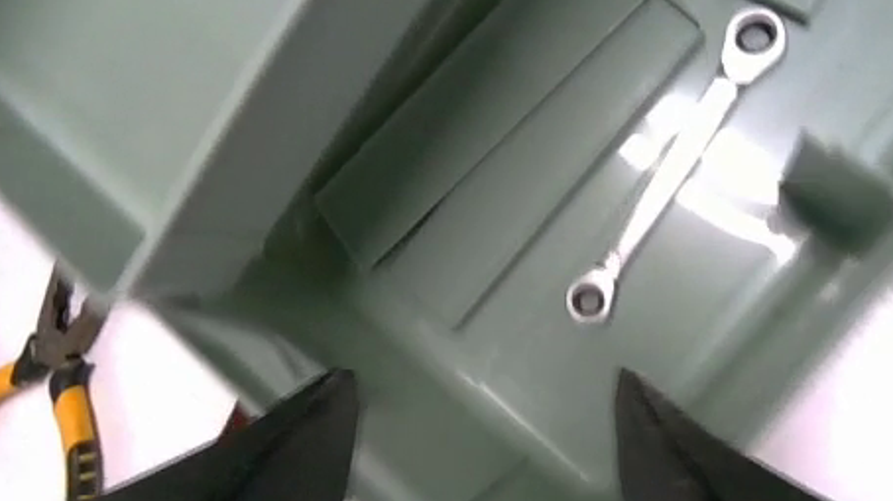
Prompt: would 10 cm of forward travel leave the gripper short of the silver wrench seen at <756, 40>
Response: Yes.

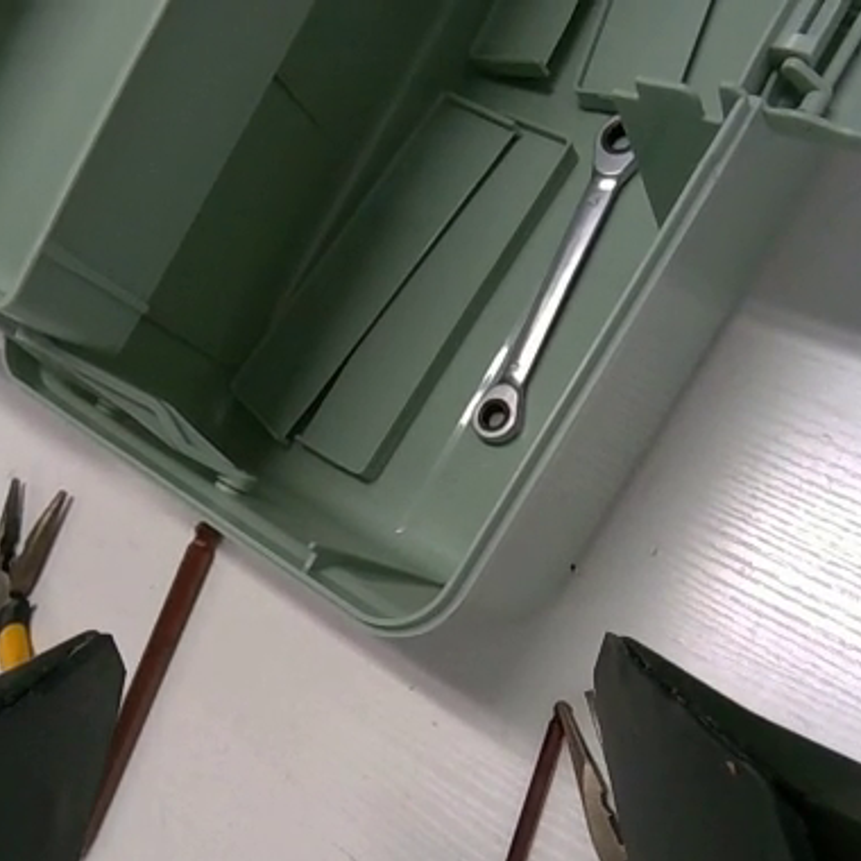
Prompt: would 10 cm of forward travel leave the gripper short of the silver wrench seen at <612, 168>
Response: Yes.

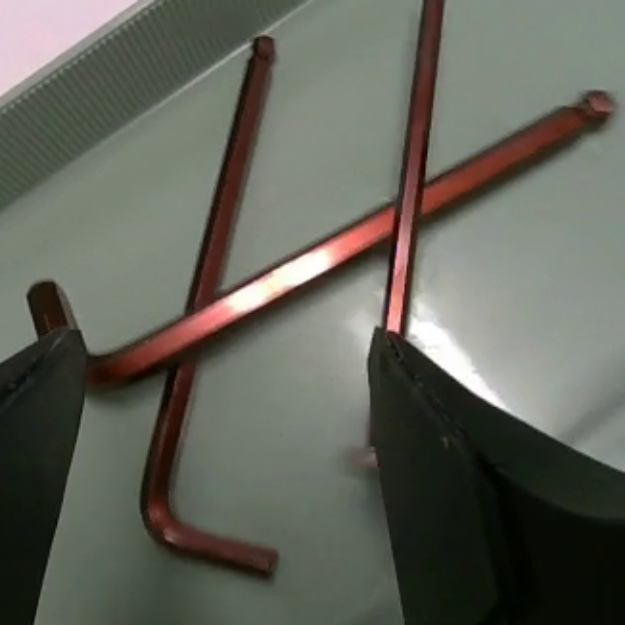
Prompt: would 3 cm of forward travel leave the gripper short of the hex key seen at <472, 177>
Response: Yes.

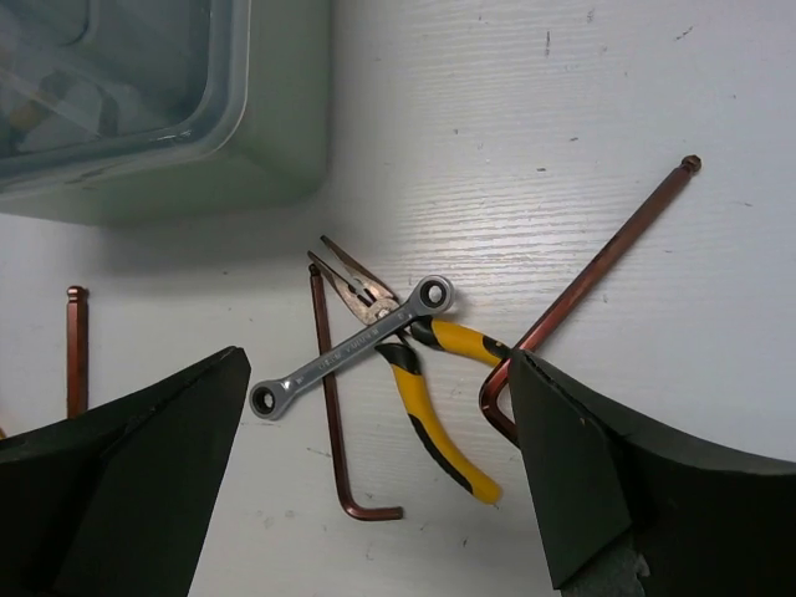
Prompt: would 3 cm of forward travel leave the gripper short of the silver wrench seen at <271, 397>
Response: Yes.

